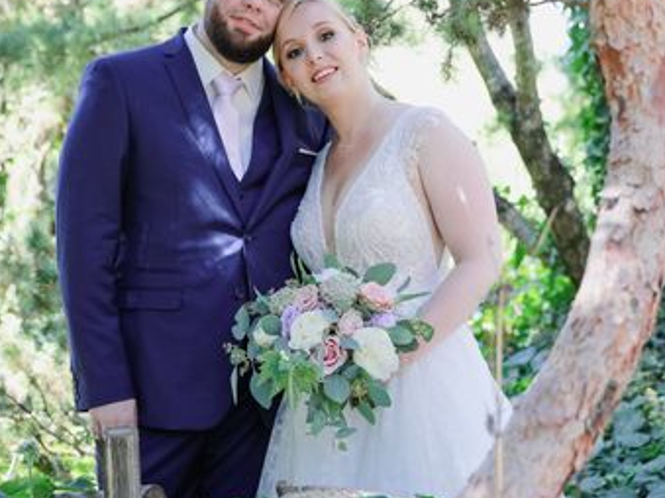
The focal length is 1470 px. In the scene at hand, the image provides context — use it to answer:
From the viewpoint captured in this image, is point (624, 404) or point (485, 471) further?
point (624, 404)

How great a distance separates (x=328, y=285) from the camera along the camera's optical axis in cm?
348

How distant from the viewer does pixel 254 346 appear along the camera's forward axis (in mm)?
3510

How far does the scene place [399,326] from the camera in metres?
3.47

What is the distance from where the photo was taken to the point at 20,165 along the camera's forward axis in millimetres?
8718

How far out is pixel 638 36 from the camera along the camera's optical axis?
235cm

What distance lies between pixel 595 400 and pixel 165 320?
69.5 inches

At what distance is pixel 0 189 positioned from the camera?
28.3ft

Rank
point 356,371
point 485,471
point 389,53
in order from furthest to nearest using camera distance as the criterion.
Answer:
point 389,53 → point 356,371 → point 485,471

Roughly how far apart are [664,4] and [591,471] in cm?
439

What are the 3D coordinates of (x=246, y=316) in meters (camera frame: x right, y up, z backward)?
(-0.21, -0.16, -3.58)

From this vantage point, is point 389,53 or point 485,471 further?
point 389,53

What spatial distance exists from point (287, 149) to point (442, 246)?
493 mm

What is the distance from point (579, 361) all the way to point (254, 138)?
1.84 meters

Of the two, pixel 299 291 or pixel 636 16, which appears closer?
pixel 636 16

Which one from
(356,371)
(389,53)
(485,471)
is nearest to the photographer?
(485,471)

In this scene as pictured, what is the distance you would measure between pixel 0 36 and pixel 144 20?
91 centimetres

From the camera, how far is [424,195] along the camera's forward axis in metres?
3.77

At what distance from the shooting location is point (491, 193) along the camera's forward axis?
149 inches

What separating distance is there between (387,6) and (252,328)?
2882 millimetres

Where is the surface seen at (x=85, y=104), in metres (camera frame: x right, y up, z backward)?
(-0.65, 0.38, -3.85)

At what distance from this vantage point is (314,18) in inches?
149

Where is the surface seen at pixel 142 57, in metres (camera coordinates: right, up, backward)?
(-0.51, 0.51, -3.92)
